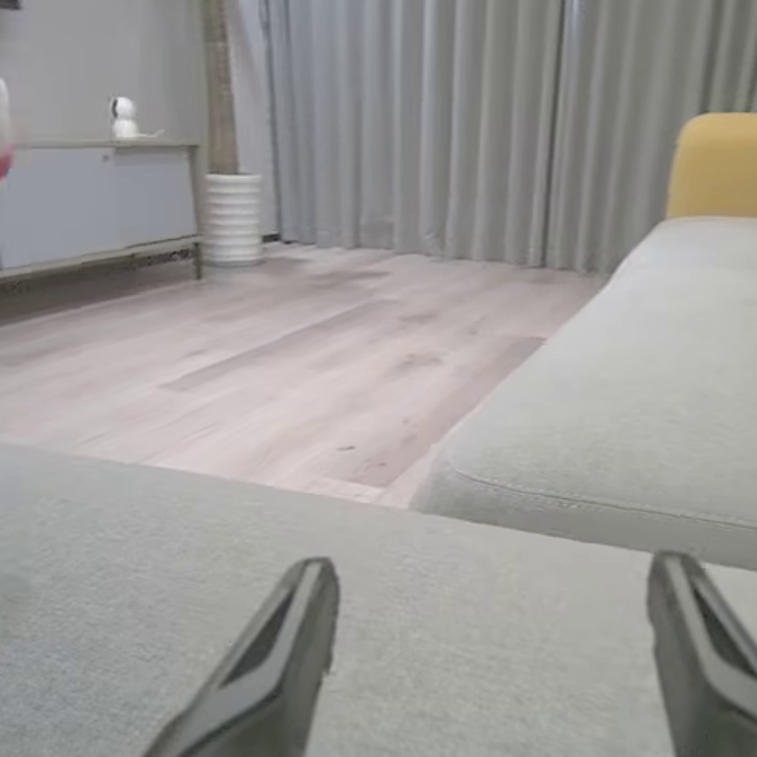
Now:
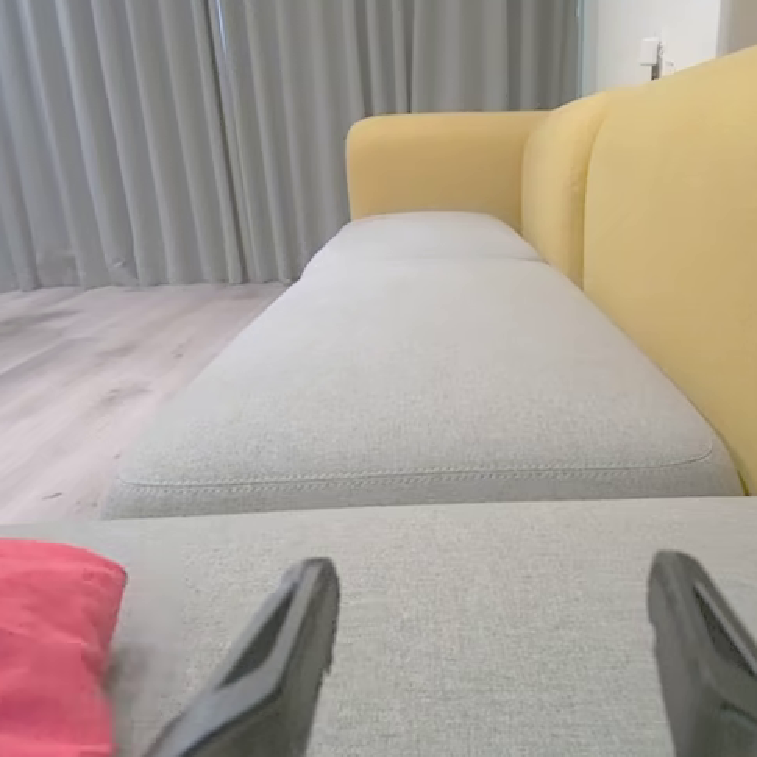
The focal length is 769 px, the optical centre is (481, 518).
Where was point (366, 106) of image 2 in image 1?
[703, 103]
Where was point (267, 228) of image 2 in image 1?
[576, 217]
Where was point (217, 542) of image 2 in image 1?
[588, 587]
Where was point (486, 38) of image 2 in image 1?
out of view
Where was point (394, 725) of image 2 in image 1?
out of view
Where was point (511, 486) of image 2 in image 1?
out of view
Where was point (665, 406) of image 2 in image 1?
out of view
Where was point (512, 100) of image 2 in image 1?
out of view
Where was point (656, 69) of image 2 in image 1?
out of view
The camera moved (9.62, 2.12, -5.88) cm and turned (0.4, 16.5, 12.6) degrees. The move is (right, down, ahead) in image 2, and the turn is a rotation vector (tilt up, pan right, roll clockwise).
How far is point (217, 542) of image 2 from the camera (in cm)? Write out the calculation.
In image 1: (588, 587)
Lens distortion: small
Without the rotation = (588, 587) rotated by (-0.4, -16.5, -12.6) degrees = (380, 592)
Parallax in x = 380 - 217 = 163 px
Pixels from centre = 380 - 481 = -101 px
Depth = (focal length · move right - pixels from centre · move ahead) / parallax = (769 · 9.62 - (-101) · (-5.88)) / 163 = (7397.78 - 593.88) / 163 = 6803.9 / 163 = 41.7 cm
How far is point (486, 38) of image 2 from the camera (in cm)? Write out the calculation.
In image 1: out of view, so can't triangulate
Estimated depth ≈ 327.5 cm
